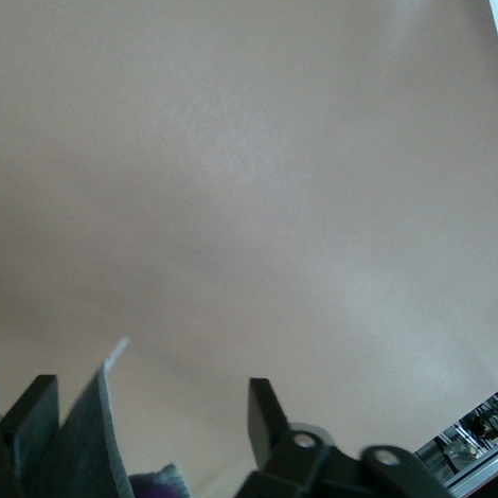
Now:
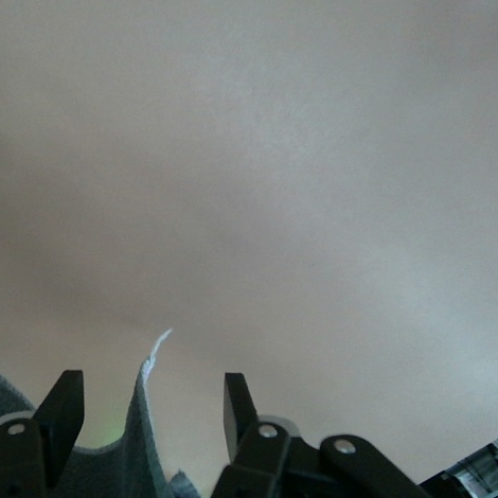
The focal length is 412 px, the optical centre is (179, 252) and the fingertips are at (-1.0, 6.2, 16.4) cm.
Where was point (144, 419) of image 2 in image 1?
[105, 422]
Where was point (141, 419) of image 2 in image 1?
[101, 421]
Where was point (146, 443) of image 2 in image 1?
[106, 442]
